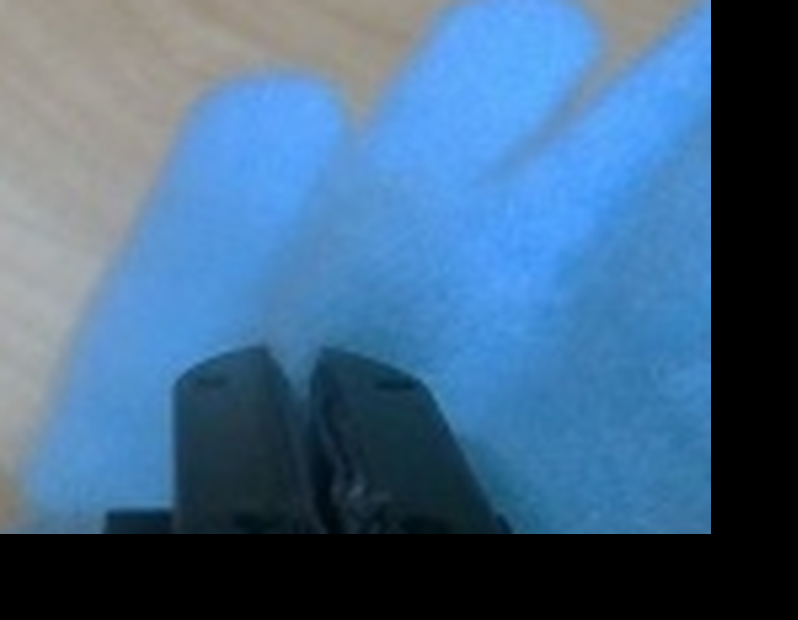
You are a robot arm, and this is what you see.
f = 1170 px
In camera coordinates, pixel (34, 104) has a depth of 25 centimeters.
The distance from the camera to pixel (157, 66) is 26 centimeters.
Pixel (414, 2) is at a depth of 27 centimeters.
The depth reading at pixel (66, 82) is 25 centimeters.
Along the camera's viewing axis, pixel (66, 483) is 20 centimeters out.
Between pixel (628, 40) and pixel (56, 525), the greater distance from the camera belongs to pixel (628, 40).
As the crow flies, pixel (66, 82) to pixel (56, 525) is 10 centimeters.
